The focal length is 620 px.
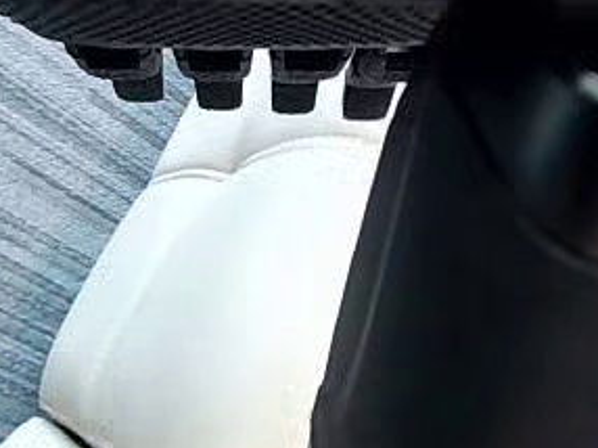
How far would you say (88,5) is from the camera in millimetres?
63

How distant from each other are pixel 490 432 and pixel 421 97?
0.032 metres

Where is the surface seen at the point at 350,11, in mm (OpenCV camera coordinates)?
(5, -22, 64)

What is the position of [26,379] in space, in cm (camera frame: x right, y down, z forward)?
(-26.6, 15.1, 60.5)

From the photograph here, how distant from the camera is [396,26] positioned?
0.218 feet

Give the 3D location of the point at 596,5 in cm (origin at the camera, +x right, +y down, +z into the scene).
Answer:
(2.5, -1.9, 5.3)

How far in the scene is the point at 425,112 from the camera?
61 millimetres

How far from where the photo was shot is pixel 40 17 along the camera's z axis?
6.7 cm

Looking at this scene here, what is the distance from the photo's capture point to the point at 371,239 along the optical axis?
71mm

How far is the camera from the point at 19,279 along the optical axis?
601 millimetres

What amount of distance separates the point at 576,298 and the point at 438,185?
0.015 metres

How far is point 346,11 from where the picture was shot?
0.065 m

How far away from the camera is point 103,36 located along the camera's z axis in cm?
7.2

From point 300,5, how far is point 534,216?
32mm

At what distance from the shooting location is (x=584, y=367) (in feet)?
0.182

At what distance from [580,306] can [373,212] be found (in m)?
0.024
